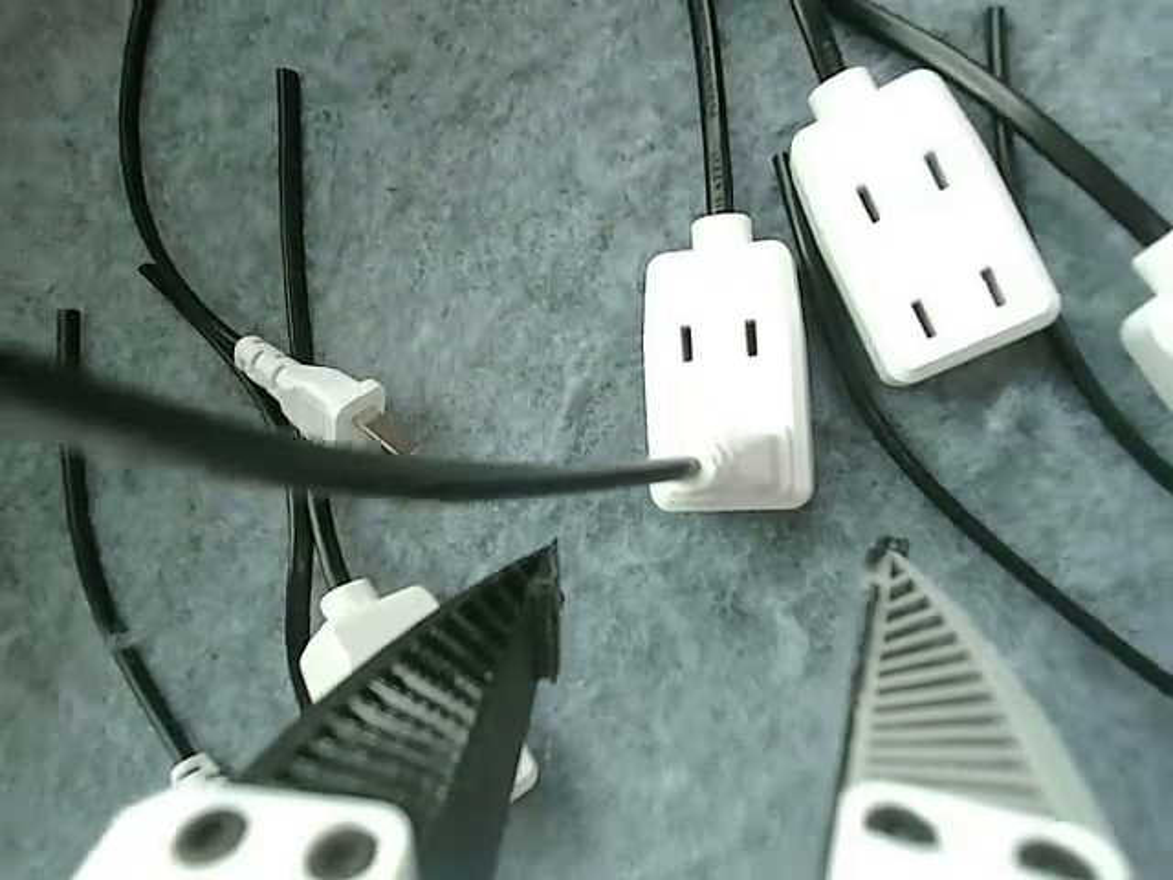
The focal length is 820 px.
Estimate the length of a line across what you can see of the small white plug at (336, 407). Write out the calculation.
Real size ≈ 4.1 cm
Endpoints: (245, 373), (408, 434)
Size in pixels = √((408 - 245)² + (434 - 373)²) = 174 px
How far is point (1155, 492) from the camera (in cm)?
14.6
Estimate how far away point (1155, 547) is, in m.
0.15
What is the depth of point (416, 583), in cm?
19.0
